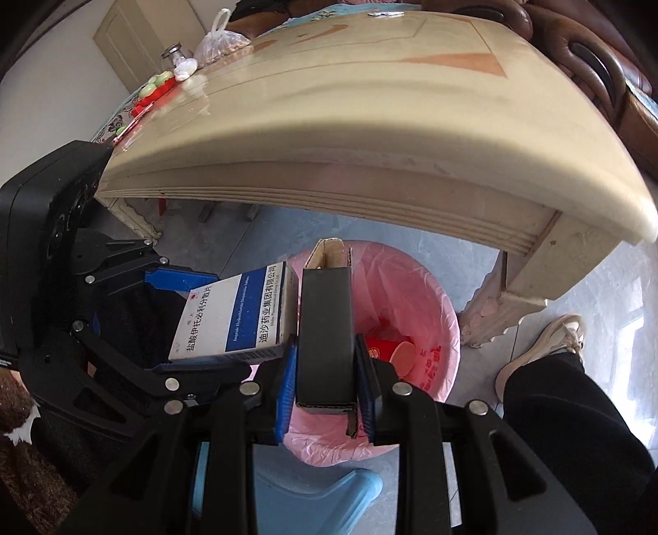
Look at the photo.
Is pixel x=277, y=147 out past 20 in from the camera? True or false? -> false
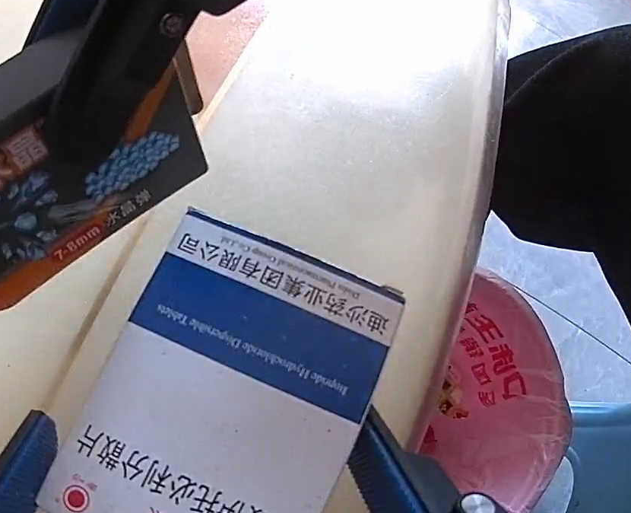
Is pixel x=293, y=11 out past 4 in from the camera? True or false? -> true
